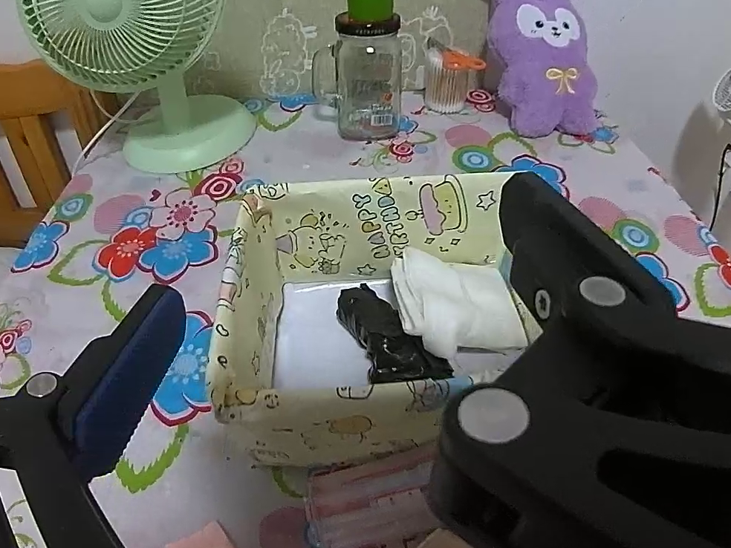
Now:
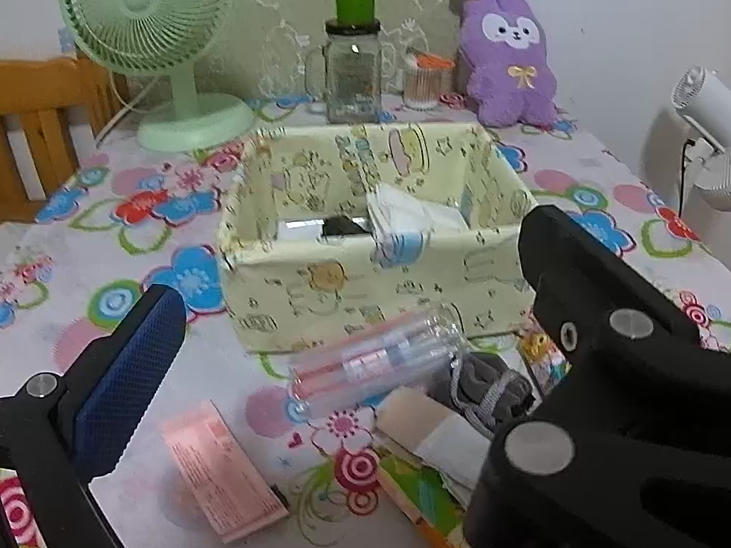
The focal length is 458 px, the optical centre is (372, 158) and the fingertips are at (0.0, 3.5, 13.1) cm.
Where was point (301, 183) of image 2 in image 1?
[311, 246]
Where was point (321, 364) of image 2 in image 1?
[343, 497]
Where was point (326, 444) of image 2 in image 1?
out of view
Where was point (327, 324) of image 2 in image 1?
[349, 452]
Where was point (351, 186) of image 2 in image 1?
[372, 249]
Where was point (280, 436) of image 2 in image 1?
out of view
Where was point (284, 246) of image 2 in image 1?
[296, 394]
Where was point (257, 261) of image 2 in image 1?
[262, 417]
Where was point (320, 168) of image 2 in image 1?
[334, 230]
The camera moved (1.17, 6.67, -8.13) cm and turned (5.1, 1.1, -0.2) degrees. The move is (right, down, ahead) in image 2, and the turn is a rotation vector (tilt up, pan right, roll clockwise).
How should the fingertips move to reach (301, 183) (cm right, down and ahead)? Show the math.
Same point in image 1: (311, 246)
Lens distortion: small
Without the rotation = (311, 246) rotated by (-5.1, -1.1, 0.2) degrees = (300, 289)
Parallax in y = 289 - 183 = 106 px
Pixels from centre = 289 - 158 = 131 px
Depth = (focal length * move down - pixels from centre * move ahead) / parallax = (458 * 6.67 - 131 * (-8.13)) / 106 = (3054.86 - (-1065.03)) / 106 = 4119.89 / 106 = 38.9 cm
Right of the camera = (x - centre x) * depth / focal length = (301 - 372) * 38.9 / 458 = -6.0 cm
Down from the camera = (y - centre y) * depth / focal length = (183 - 158) * 38.9 / 458 = 2.1 cm
From the fingertips = (right, down, depth) - fingertips = (-6.0, 2.1, 38.9) - (0.0, 3.5, 13.1) = (-6.0, -1.4, 25.8) cm
Between the fingers? no
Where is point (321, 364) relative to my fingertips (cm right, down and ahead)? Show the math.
Same point in image 1: (343, 497)
Lens distortion: too large to triangulate
Depth ≈ 24.9 cm
Right of the camera ≈ -3.0 cm
Down from the camera ≈ 12.1 cm
From the fingertips = (right, down, depth) - fingertips = (-3.0, 12.1, 24.9) - (0.0, 3.5, 13.1) = (-3.0, 8.6, 11.8) cm
Between the fingers? no
